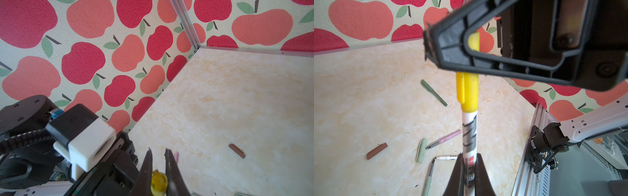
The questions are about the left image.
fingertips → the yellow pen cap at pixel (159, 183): 0.028 metres
